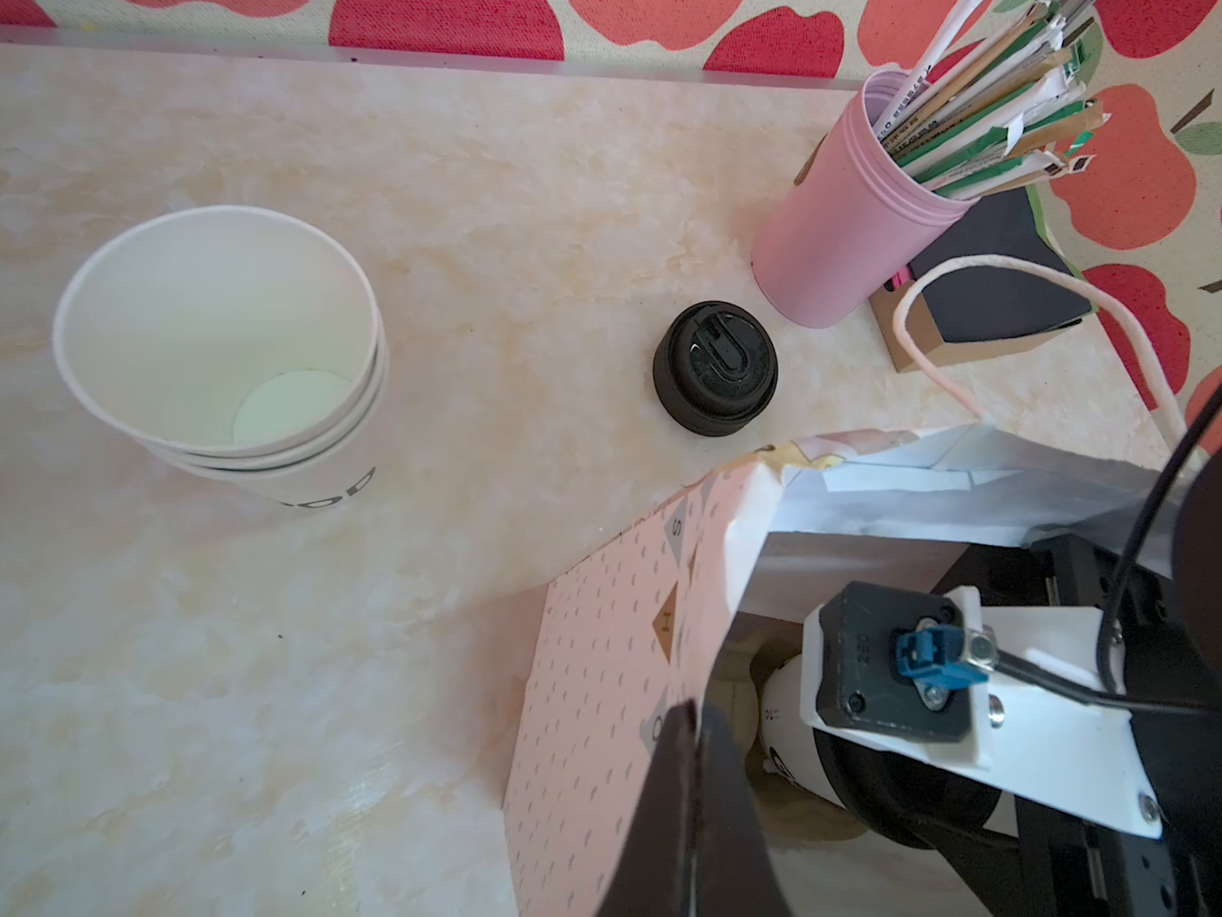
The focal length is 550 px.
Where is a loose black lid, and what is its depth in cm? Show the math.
Location: (715, 369)
Edges: (664, 408), (763, 329)
Size in pixels = sqrt((763 - 664)^2 + (408 - 329)^2) = 127 px
Actual size: about 9.1 cm
Distance from the camera = focal length * actual size / size in pixels = 550 * 9.1 / 127 = 39.4 cm
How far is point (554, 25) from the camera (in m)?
0.477
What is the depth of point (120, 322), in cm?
18.9
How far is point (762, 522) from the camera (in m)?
0.114
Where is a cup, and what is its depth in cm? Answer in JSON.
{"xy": [787, 727], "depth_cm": 29.7}
